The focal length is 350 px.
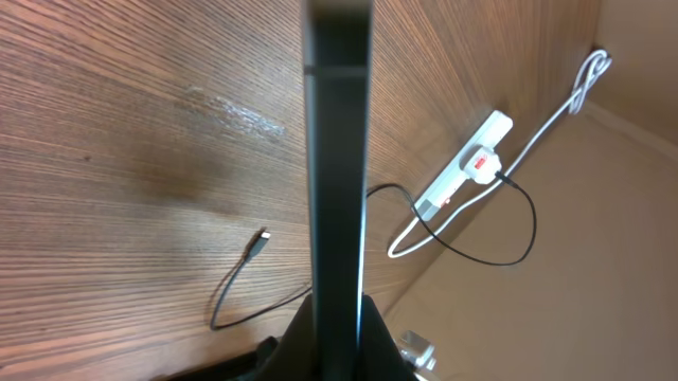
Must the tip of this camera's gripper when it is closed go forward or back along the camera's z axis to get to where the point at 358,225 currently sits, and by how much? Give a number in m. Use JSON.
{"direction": "back", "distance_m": 0.039}

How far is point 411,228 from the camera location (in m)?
0.599

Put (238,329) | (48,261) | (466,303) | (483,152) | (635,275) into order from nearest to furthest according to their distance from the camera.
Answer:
(48,261), (238,329), (483,152), (635,275), (466,303)

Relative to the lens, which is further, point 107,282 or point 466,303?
point 466,303

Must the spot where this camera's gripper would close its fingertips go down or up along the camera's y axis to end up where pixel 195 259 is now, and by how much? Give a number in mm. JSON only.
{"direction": "down", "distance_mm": 28}

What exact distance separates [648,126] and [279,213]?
0.843 m

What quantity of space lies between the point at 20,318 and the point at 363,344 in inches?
11.21

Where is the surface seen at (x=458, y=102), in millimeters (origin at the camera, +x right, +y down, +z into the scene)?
(149, -113, 431)

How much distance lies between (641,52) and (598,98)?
241 mm

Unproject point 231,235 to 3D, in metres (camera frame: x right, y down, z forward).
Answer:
(-0.101, 0.041, 0.320)

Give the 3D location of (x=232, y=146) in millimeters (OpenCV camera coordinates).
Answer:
(-80, -33, 254)

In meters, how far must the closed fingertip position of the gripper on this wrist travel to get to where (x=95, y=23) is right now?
0.170

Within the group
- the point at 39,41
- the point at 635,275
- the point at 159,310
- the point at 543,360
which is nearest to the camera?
the point at 39,41

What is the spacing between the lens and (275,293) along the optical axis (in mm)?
458

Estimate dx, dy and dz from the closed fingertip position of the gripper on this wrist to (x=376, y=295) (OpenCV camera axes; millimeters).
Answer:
(85, 208, 700)

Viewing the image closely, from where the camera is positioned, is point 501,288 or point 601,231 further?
point 501,288

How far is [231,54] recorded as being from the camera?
0.208 metres

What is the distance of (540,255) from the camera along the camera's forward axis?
0.815 m

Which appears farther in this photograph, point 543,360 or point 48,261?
point 543,360

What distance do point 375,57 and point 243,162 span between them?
140mm

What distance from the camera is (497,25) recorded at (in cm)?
37.5

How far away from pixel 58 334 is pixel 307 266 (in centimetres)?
26.5

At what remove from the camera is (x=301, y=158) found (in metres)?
0.311

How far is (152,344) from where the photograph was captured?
1.162 feet

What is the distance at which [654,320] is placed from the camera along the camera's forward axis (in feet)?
2.260

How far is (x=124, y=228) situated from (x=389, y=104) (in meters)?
0.253

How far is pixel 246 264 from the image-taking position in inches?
14.45
